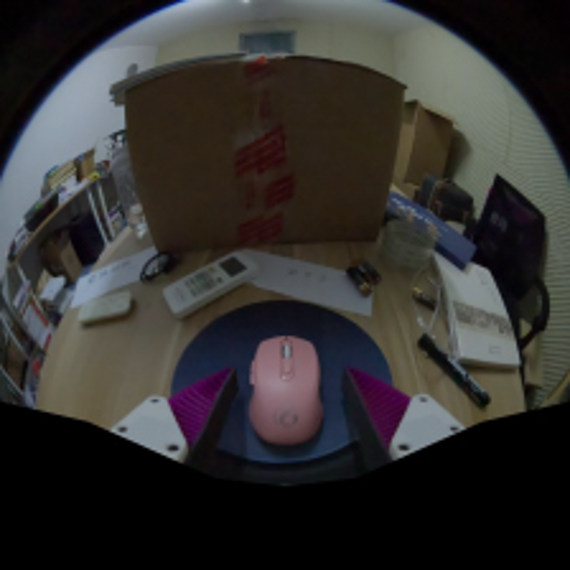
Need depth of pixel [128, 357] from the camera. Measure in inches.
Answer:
~8.4 in
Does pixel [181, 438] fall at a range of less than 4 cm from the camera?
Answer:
no
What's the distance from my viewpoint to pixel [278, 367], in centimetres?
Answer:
~18.5 cm
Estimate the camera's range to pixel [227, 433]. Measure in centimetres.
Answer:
~16.3 cm
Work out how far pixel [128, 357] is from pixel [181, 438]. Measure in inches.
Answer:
~8.5 in
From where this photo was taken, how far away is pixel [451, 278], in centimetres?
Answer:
~30.6 cm
